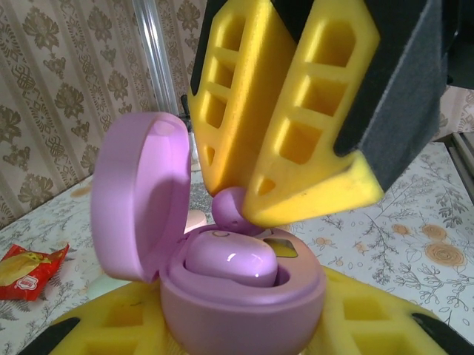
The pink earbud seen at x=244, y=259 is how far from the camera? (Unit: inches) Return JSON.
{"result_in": 2.4}
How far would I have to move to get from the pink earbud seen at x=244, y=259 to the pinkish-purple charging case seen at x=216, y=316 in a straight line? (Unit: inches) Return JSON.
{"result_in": 0.5}
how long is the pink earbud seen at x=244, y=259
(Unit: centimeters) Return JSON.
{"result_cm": 2.0}
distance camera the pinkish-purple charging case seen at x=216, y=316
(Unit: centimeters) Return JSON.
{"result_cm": 5.2}
